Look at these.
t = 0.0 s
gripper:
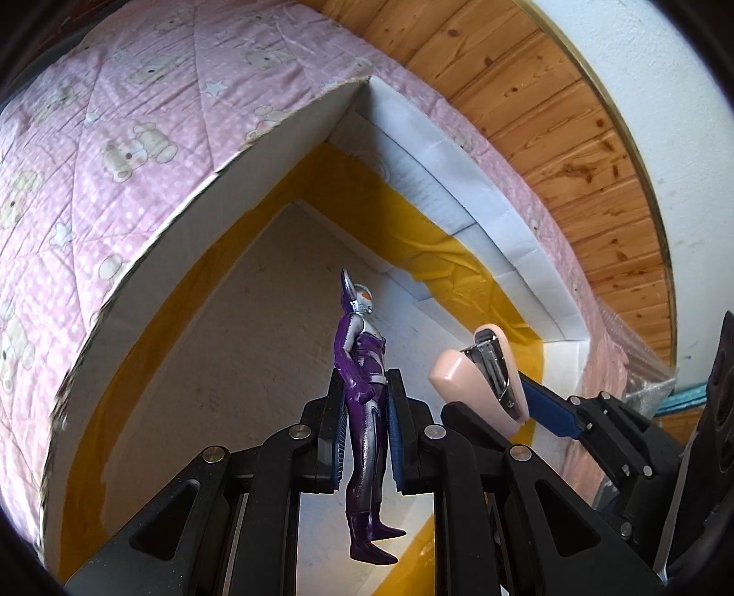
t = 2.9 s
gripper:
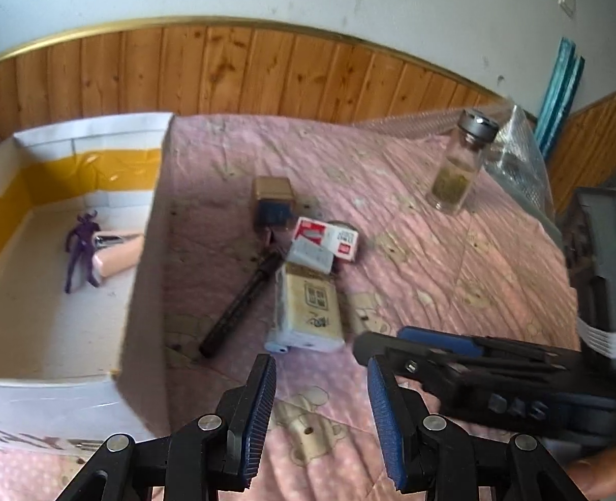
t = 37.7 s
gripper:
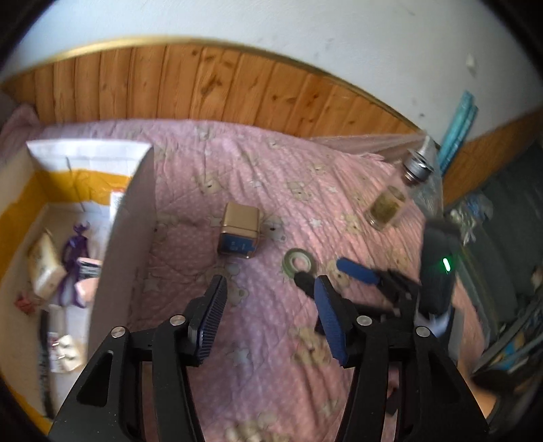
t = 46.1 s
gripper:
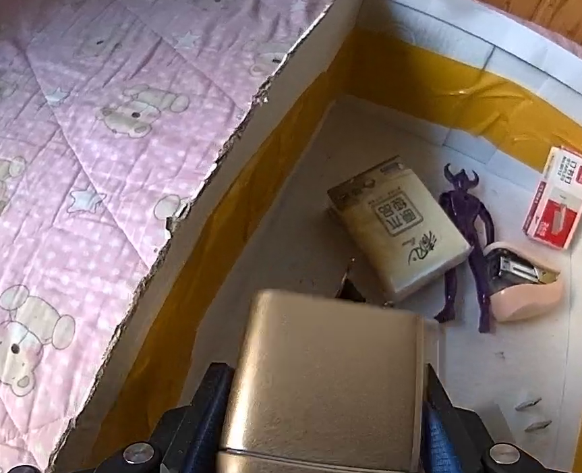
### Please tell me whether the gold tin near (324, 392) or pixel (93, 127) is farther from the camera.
pixel (93, 127)

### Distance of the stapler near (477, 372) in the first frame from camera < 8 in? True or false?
true

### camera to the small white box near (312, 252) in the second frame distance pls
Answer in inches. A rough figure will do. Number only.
13

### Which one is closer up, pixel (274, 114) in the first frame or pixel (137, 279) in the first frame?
pixel (137, 279) in the first frame

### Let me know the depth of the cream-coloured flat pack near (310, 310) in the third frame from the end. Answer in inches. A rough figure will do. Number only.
10

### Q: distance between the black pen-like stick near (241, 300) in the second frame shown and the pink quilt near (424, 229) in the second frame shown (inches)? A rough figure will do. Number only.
12

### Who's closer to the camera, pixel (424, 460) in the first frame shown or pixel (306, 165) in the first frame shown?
pixel (424, 460) in the first frame shown

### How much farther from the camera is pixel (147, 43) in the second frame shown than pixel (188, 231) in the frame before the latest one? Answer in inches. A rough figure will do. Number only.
8

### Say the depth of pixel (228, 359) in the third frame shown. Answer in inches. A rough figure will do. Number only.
7

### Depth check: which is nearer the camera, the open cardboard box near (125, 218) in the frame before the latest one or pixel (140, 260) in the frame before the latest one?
open cardboard box near (125, 218) in the frame before the latest one

